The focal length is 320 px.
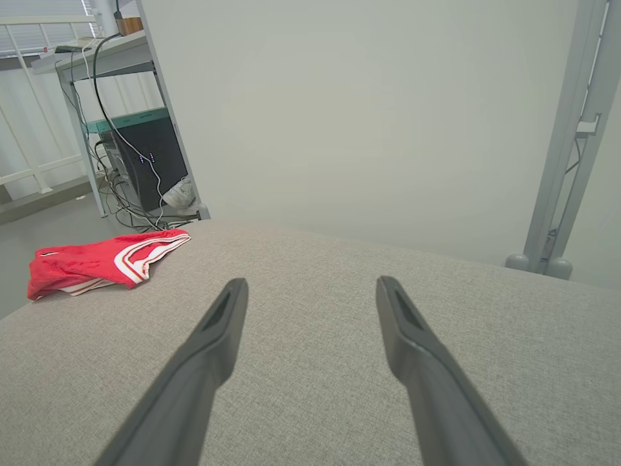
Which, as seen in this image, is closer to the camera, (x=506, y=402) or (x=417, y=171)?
(x=506, y=402)

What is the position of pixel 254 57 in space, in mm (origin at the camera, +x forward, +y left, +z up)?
(780, 132, 412)

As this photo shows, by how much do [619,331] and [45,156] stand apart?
3.240m

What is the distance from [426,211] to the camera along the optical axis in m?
0.703

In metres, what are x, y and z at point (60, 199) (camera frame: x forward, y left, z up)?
(2.436, 1.927, 0.258)

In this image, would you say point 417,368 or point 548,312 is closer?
point 417,368

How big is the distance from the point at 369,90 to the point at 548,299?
0.508 meters

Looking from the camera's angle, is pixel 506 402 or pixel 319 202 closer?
pixel 506 402

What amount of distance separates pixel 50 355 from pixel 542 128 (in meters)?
0.764

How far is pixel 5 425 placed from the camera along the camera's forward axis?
0.268m

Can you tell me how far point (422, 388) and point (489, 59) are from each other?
0.626m

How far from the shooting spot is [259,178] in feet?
3.086

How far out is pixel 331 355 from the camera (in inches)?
10.98

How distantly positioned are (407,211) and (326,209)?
0.702ft

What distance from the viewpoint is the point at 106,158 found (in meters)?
1.785

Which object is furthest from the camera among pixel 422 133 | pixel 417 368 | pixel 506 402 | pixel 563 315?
pixel 422 133

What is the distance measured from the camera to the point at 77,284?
0.440 metres

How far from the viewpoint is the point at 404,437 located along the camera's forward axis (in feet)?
0.679

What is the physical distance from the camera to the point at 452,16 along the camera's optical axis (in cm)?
54.1

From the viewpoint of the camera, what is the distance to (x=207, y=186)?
3.567ft

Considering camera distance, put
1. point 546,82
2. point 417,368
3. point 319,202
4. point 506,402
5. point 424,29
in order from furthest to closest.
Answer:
1. point 319,202
2. point 424,29
3. point 546,82
4. point 506,402
5. point 417,368

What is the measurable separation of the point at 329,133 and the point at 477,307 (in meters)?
0.543

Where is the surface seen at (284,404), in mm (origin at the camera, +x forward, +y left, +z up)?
(242, 20, -135)
